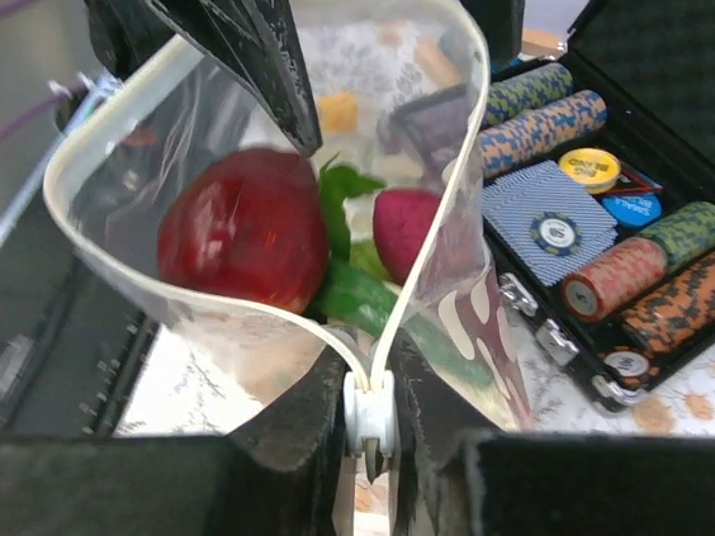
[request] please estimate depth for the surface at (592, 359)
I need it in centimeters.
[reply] Depth: 35.1 cm.
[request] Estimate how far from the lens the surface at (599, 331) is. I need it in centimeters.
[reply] Around 38.2 cm.
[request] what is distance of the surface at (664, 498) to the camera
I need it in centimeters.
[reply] About 3.0 cm.
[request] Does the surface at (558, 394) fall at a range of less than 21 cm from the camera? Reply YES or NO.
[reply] NO
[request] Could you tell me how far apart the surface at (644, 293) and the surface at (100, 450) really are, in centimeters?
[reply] They're about 42.4 cm apart.
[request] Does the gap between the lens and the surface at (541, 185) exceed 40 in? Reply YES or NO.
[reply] NO
